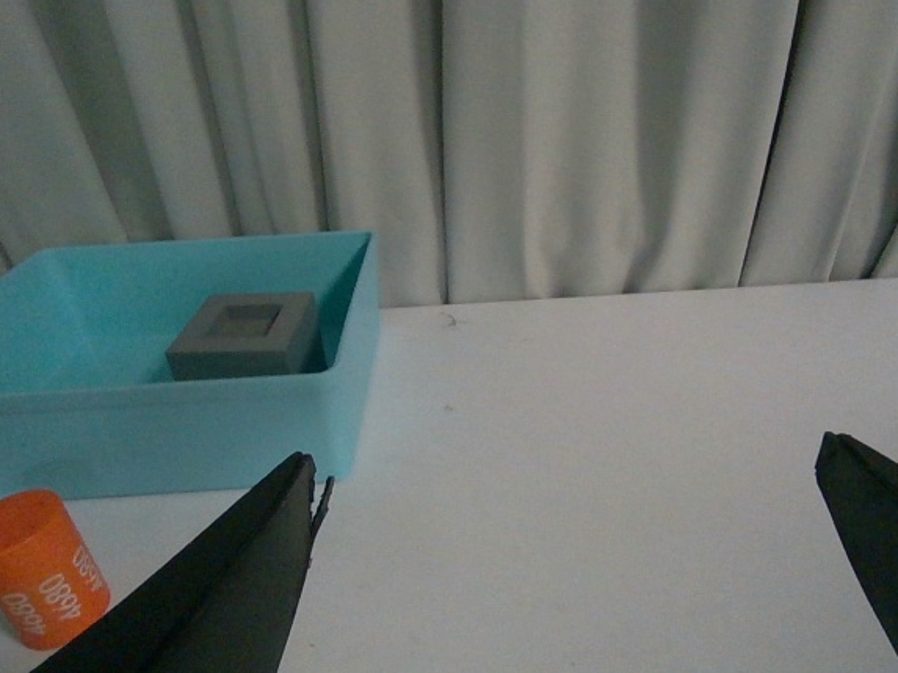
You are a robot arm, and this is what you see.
Is the orange cylinder at pixel (x=44, y=570) within a radius of 20 inches around the gripper fingertips? Return a boolean.
True

At what distance from the camera does the square-recess cube at pixel (x=243, y=334) appear? I need it in inches.
About 19.0 inches.

I'm aiming for the square-recess cube at pixel (x=243, y=334): left or right from here?
Left.

